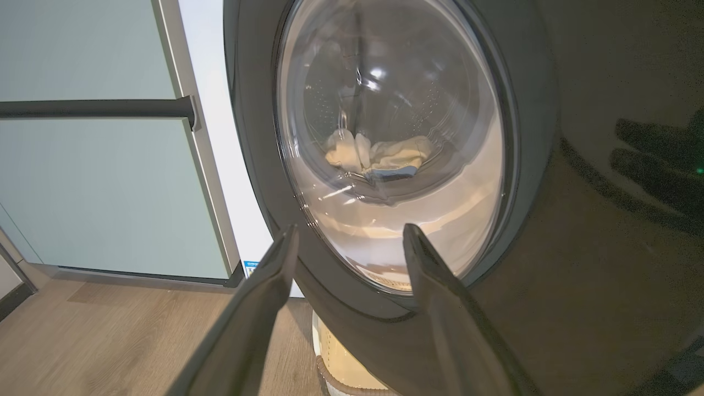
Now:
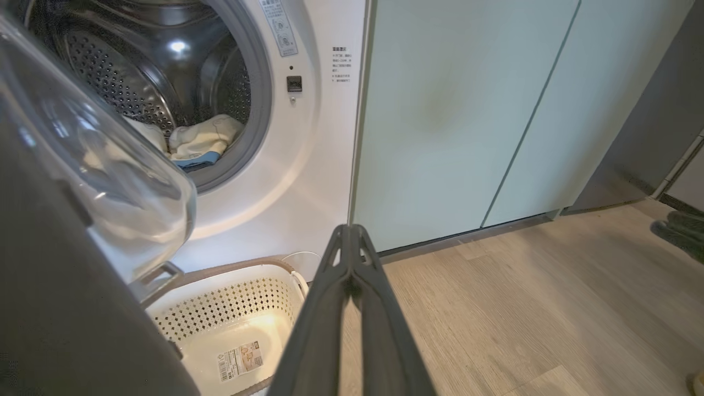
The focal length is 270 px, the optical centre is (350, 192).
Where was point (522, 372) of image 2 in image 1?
out of view
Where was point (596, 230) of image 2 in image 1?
out of view
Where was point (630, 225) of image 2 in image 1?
out of view
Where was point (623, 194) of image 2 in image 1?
out of view
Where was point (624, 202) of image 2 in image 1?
out of view
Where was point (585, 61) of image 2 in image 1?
out of view
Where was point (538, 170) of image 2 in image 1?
out of view
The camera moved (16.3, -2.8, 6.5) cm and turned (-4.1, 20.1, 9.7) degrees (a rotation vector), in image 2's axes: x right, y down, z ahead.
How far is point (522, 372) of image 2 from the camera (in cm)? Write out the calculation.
Match in image 1: out of view, so can't triangulate
Estimated depth ≈ 54.8 cm
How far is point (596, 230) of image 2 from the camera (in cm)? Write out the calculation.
Match in image 1: out of view, so can't triangulate
Estimated depth ≈ 96.3 cm
